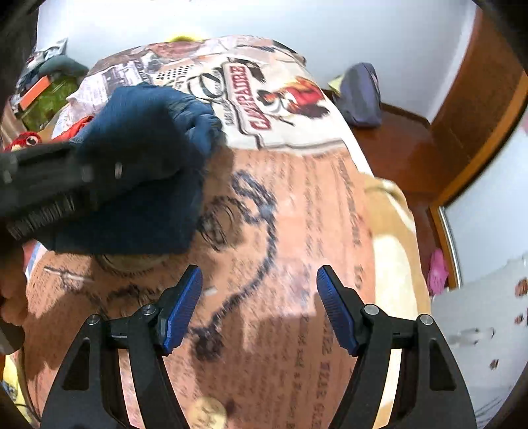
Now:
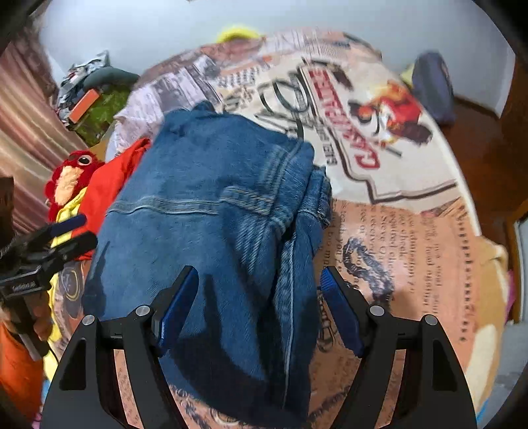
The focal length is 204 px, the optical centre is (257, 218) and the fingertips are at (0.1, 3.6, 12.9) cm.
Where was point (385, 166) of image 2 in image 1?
[275, 128]
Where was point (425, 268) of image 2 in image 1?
[304, 187]
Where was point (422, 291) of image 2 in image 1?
[303, 203]
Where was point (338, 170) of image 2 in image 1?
[234, 128]
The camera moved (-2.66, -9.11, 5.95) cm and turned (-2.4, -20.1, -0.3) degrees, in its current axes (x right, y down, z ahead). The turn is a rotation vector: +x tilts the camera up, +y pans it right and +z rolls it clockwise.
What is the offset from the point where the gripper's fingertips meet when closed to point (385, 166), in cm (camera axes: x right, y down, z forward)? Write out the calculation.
Same point in image 1: (275, 128)
Lens distortion: large, but it mostly cancels out here
With the camera's turn undone = (275, 128) rotated by (2.4, 20.1, 0.3) degrees = (355, 108)
Shift in y = 108 - 166 = -58 px
Pixels from centre = 108 - 218 = -110 px
Depth = (focal length * move down - pixels from centre * move ahead) / shift = (204 * (-9.11) - (-110) * 5.95) / (-58) = (-1858.44 - (-654.5)) / (-58) = -1203.94 / (-58) = 20.8 cm
Right of the camera ~ 15.6 cm
Down from the camera ~ -6.4 cm
From the fingertips = (right, down, depth) - fingertips = (15.6, -6.4, 20.8) - (0.1, 3.6, 12.9) = (15.5, -10.0, 7.9) cm
Would the fingertips close on that exact spot? no
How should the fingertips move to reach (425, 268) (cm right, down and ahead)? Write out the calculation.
Same point in image 1: (304, 187)
Lens distortion: too large to triangulate
Depth by eye ~ 13.9 cm
Right of the camera ~ 15.8 cm
Down from the camera ~ 4.7 cm
From the fingertips = (right, down, depth) - fingertips = (15.8, 4.7, 13.9) - (0.1, 3.6, 12.9) = (15.7, 1.1, 1.0) cm
Would the fingertips close on that exact spot? no
